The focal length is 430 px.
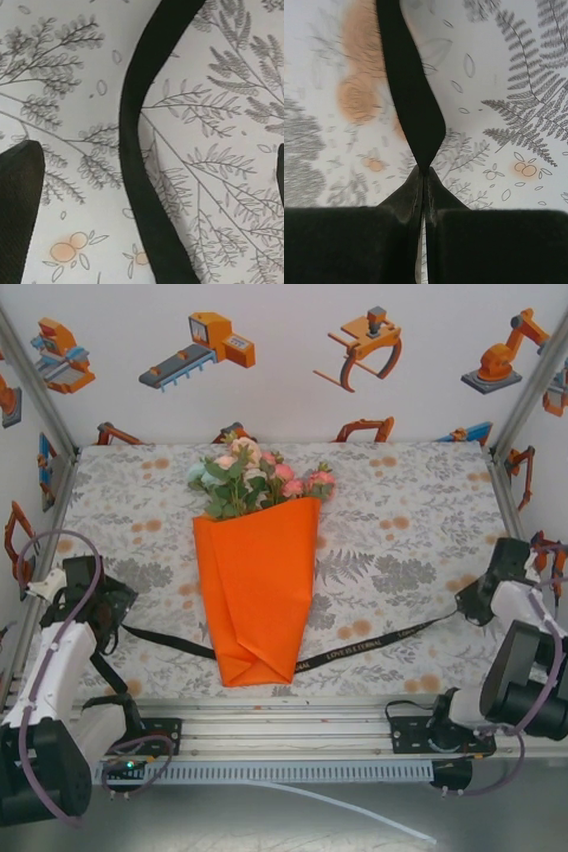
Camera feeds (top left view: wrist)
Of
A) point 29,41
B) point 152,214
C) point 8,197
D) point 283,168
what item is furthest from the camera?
point 152,214

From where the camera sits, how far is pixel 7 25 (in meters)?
0.168

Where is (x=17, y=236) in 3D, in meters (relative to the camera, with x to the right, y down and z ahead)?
(-0.036, 0.027, 0.128)

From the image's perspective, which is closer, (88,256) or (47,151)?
(47,151)

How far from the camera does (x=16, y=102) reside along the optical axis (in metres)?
0.182

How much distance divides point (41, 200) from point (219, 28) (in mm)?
115

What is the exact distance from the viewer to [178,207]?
225 millimetres

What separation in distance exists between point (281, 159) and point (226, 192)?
88 millimetres

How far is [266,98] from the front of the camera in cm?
21.0

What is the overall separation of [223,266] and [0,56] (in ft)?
0.550

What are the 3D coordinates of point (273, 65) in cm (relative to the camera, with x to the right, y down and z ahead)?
(6.5, -3.7, 20.4)

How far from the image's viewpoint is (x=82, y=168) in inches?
7.98

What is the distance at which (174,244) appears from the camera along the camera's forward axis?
23.4 cm

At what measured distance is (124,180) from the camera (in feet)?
0.691

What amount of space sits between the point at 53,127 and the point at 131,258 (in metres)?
0.086

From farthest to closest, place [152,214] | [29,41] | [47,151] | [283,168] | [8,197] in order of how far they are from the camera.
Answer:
1. [152,214]
2. [47,151]
3. [29,41]
4. [283,168]
5. [8,197]

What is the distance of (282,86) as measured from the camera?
0.210 m

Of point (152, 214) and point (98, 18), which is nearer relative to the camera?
point (98, 18)

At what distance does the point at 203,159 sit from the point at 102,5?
9.2 centimetres

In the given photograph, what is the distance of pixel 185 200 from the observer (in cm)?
22.5

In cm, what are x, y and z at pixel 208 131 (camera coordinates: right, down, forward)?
(3.3, -0.5, 21.1)

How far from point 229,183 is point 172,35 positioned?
0.285 ft

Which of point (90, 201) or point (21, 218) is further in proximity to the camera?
point (90, 201)
